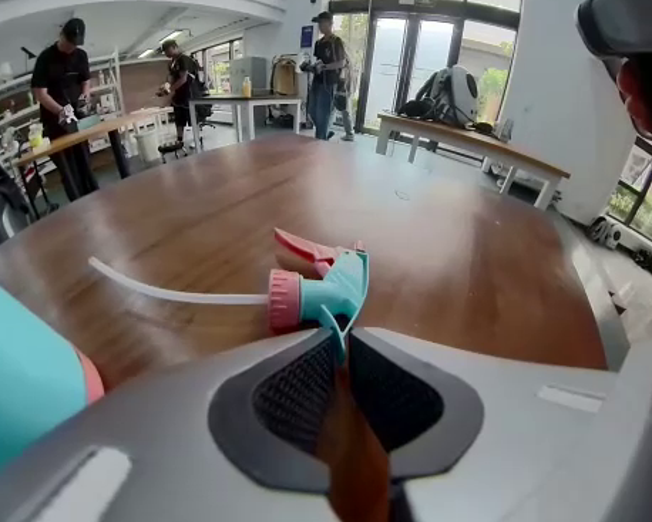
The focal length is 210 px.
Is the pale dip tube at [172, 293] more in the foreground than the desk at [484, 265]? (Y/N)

Y.

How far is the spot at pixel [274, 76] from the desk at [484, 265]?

Best guess: 488.8 centimeters.

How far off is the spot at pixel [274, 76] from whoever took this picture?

Somewhere near 324.5 centimeters.

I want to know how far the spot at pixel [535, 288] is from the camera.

Maybe 15.0 centimeters.

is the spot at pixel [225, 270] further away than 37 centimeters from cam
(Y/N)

N.

